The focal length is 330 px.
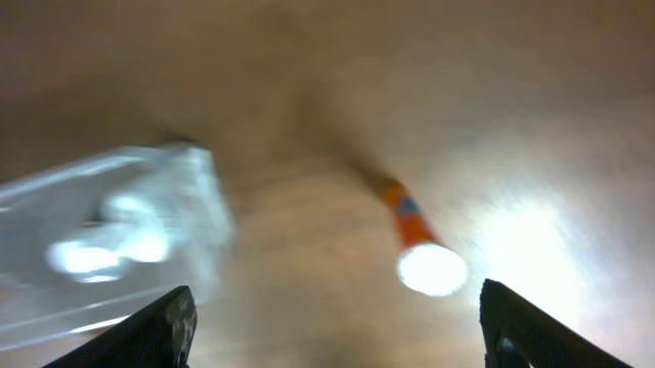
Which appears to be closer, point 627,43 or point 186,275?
point 627,43

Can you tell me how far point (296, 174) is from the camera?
332 millimetres

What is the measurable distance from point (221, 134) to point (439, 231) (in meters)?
0.242

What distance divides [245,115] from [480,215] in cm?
25.5

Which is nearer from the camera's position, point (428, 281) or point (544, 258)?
point (428, 281)

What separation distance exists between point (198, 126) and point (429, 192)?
0.237 meters

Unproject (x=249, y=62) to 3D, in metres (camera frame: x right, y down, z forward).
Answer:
(-0.069, -0.110, 0.302)

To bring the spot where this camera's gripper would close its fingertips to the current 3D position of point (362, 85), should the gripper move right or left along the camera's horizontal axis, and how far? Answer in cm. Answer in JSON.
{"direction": "right", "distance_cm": 3.5}

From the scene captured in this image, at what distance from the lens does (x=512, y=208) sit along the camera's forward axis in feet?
1.095

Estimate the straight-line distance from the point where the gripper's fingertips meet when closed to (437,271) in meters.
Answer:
0.133

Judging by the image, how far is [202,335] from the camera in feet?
1.314

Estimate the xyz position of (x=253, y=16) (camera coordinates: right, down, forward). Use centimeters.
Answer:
(-6.3, -14.6, 29.0)

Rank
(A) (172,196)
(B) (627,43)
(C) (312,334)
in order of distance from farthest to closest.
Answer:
(C) (312,334) → (B) (627,43) → (A) (172,196)

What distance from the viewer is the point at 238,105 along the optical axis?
0.314 meters

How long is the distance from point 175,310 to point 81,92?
328 millimetres

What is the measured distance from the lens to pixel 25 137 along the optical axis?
1.093 ft

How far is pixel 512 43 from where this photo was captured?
0.945 feet

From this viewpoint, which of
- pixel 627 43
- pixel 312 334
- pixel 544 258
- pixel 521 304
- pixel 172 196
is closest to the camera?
pixel 521 304

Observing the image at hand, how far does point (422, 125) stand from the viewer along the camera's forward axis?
313mm

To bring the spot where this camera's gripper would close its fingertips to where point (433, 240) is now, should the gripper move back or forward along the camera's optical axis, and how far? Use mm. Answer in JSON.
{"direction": "forward", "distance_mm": 122}

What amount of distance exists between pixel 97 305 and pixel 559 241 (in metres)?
0.526

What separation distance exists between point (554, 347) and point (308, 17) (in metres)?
0.291

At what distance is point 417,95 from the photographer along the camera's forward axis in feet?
0.999

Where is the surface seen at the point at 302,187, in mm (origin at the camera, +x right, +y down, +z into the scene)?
(-22, 5, 336)

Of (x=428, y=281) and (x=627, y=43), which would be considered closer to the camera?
(x=428, y=281)

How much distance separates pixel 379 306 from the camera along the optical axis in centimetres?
37.6

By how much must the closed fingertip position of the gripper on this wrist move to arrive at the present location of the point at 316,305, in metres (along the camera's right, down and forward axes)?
(-0.009, 0.105, 0.285)
